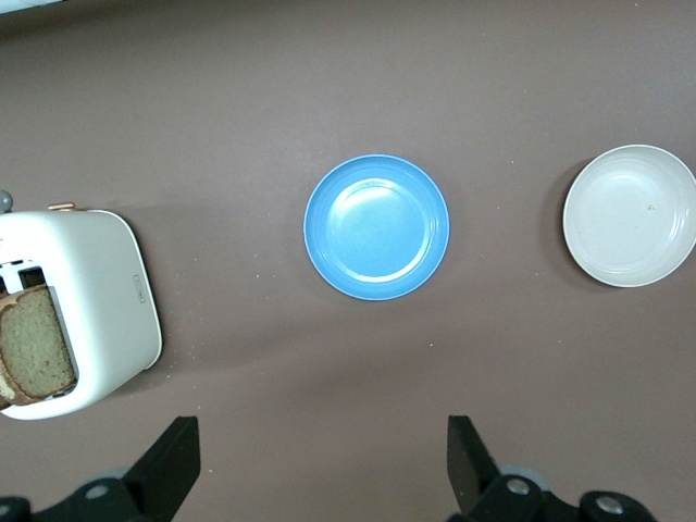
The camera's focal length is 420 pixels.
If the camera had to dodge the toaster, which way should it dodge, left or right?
Right.
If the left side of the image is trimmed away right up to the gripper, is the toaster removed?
Yes.
